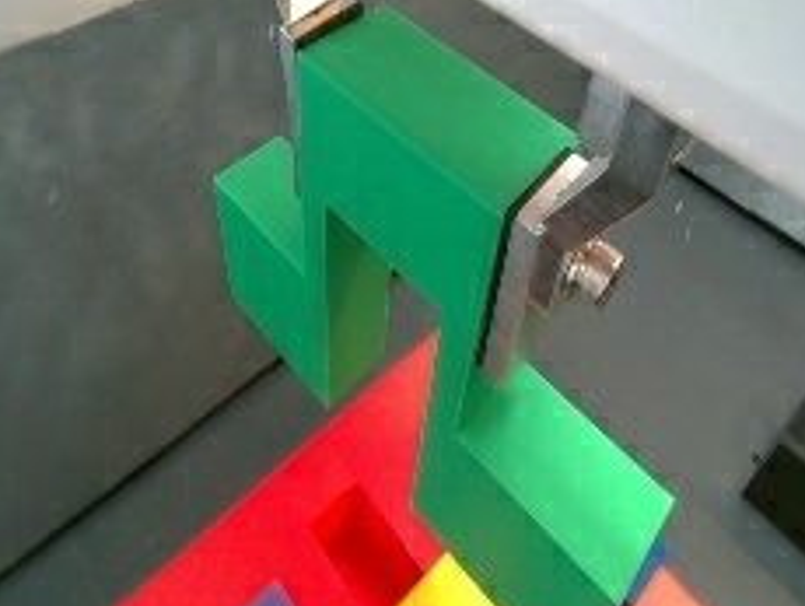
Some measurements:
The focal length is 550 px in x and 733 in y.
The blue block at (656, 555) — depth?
roughly 22.8 centimeters

